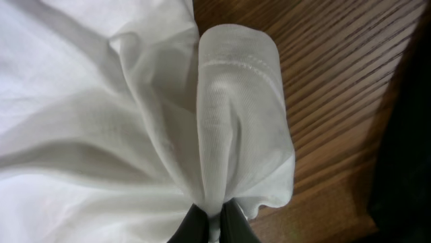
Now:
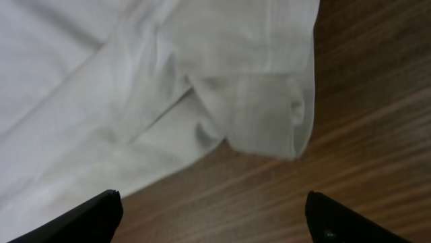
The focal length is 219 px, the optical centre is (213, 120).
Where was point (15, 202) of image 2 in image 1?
out of view
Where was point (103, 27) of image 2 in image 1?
out of view
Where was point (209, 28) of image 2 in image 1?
out of view
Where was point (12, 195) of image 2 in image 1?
out of view
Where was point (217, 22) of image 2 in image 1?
out of view
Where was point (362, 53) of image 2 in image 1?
out of view
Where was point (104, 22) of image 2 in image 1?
out of view
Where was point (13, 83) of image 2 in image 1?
out of view
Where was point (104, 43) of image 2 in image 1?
out of view
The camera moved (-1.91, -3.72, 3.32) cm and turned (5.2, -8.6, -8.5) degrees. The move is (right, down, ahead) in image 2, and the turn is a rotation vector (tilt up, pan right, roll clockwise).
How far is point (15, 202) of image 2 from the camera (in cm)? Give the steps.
Match in image 1: out of view, so can't triangulate
Depth ≈ 22.9 cm
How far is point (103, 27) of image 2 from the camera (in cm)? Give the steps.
Match in image 1: out of view, so can't triangulate
Depth ≈ 14.5 cm
